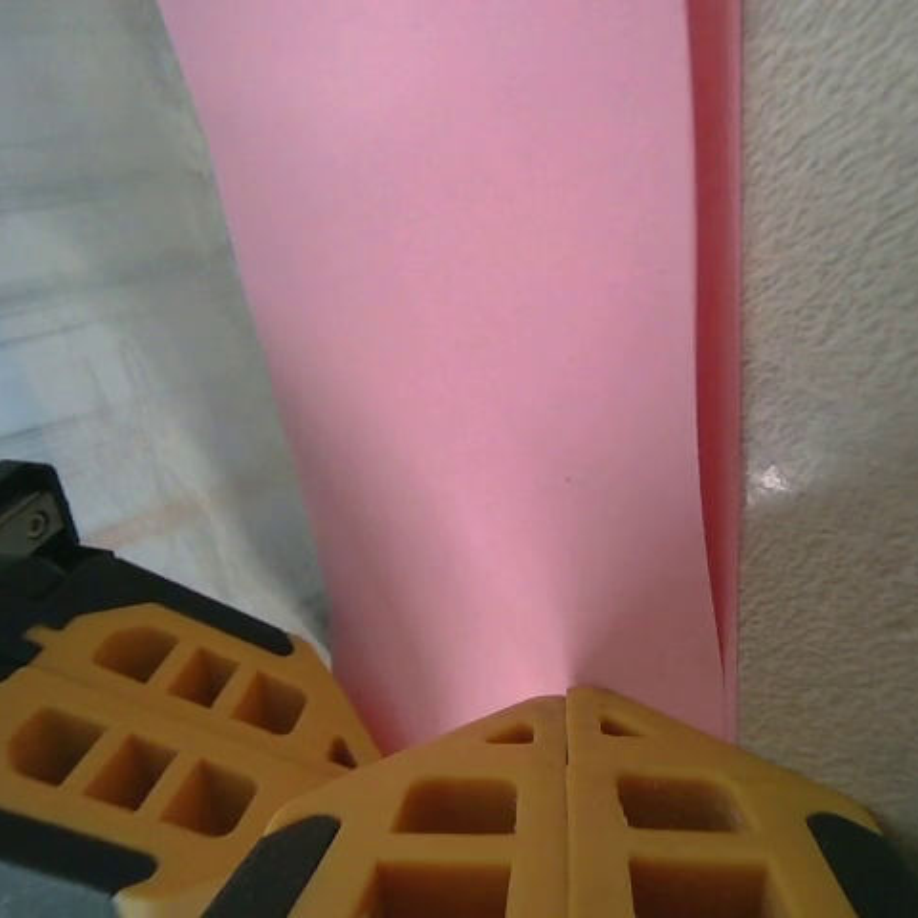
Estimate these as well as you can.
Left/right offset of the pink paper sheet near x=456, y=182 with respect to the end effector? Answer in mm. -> left 12 mm
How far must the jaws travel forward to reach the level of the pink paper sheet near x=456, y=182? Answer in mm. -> 9 mm
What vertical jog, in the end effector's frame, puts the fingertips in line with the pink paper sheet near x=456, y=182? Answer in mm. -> up 63 mm
